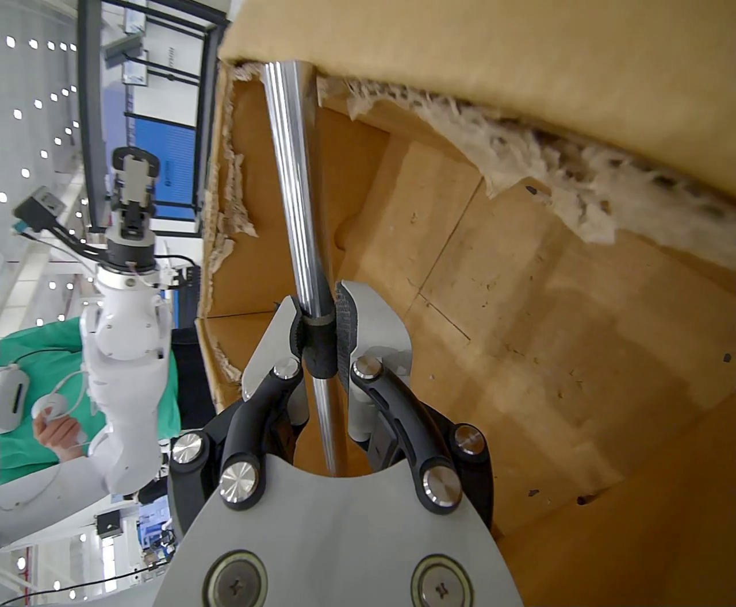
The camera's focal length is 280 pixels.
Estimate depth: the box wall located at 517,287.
17.9cm.
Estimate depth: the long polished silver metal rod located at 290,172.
9.1cm.
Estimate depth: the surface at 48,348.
70.8cm.
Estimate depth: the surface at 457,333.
21.9cm.
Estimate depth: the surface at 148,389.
43.0cm.
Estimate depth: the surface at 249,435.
6.8cm.
